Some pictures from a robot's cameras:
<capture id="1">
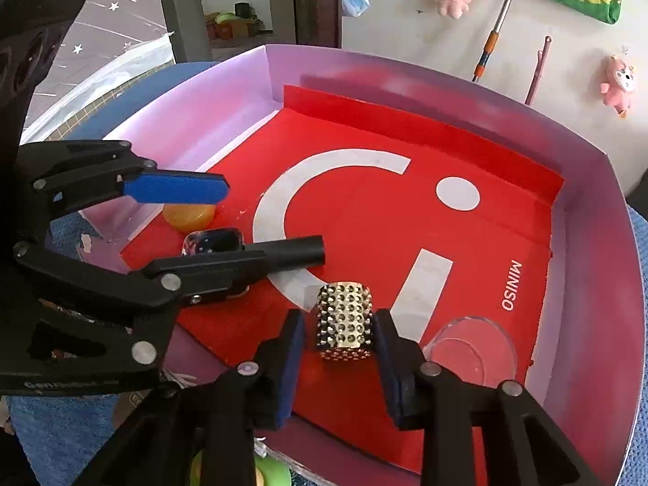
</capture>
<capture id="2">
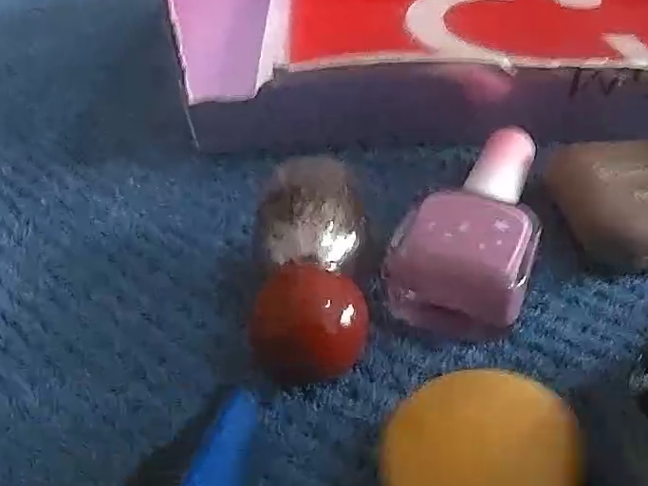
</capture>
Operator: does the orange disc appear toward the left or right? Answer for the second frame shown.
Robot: right
